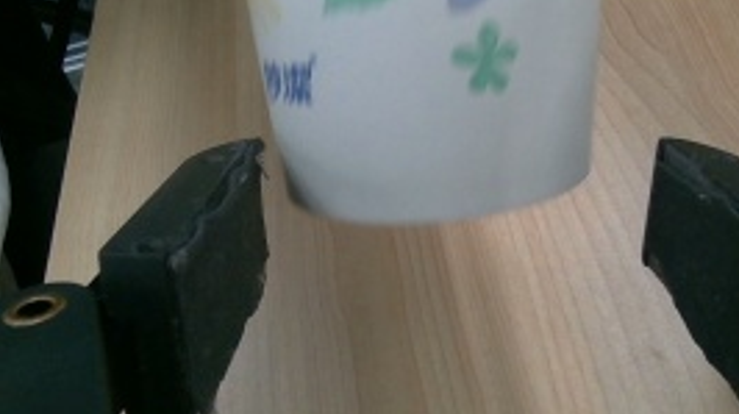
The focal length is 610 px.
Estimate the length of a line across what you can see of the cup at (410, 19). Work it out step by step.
Real size ≈ 5.7 cm
Opposite edges: (251, 19), (598, 19)
Size in pixels = 598 - 251 = 347 px
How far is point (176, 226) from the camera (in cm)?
7.2
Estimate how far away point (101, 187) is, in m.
0.26
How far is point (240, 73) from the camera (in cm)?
27.9
